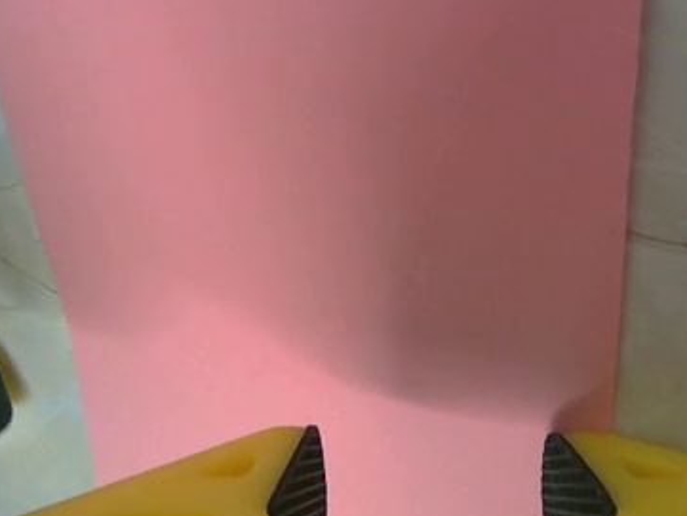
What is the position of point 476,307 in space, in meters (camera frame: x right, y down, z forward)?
(0.016, 0.006, 0.088)

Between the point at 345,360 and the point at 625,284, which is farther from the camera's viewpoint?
the point at 345,360

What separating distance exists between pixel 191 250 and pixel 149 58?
0.029 m

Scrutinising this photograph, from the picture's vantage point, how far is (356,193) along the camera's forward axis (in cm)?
9.0

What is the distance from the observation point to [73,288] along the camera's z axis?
0.137m

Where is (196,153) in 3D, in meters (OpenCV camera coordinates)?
(-0.019, -0.014, 0.102)

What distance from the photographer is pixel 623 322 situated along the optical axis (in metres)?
0.077

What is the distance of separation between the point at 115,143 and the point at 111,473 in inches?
3.16

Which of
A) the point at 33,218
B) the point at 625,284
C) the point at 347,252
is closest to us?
the point at 625,284

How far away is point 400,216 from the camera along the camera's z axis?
88 millimetres

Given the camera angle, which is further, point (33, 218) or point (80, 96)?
point (33, 218)

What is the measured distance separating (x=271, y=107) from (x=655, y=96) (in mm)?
46

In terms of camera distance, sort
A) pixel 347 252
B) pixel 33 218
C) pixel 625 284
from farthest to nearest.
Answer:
pixel 33 218, pixel 347 252, pixel 625 284

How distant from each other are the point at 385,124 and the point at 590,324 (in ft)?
0.103

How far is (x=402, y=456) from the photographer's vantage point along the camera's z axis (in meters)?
0.108

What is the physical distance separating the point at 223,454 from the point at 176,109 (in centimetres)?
4.5

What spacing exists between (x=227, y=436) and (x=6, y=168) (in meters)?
0.058

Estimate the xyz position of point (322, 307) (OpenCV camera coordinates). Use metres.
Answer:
(-0.003, 0.006, 0.103)

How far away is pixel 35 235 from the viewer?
13.6 centimetres

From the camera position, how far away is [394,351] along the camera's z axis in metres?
0.099

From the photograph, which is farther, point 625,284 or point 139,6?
point 139,6

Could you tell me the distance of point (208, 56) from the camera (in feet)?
0.304

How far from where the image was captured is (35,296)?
146 mm
